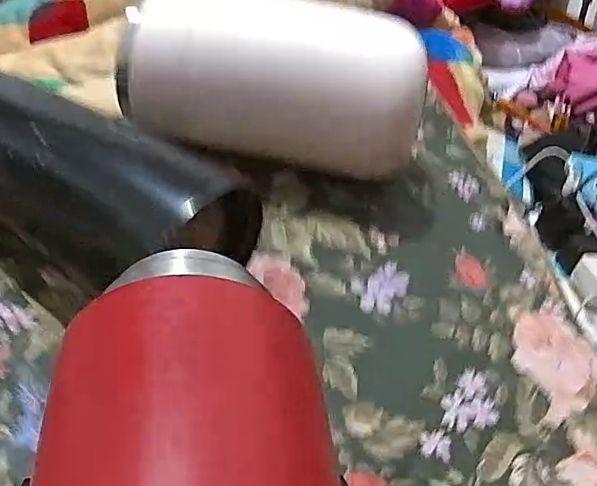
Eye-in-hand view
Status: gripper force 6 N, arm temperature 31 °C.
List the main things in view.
Red, black and white cylindrical containers, floral cloth, assorted clutter
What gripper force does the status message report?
The reported gripper force is 6 N.
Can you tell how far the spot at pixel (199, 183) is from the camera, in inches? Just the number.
6
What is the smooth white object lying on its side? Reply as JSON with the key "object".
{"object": "tumbler"}
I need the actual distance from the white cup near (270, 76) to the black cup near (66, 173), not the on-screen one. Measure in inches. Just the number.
4
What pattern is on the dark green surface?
It has a floral pattern with pink and purple flowers and leaves.
